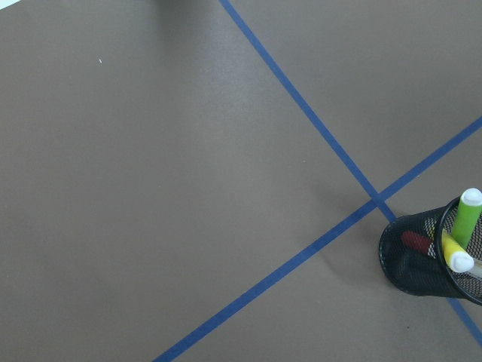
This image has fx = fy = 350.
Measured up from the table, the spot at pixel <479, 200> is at 119 mm.
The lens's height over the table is 351 mm.
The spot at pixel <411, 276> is 32 mm above the table.
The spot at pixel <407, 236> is 38 mm above the table.
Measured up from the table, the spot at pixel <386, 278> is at 0 mm.
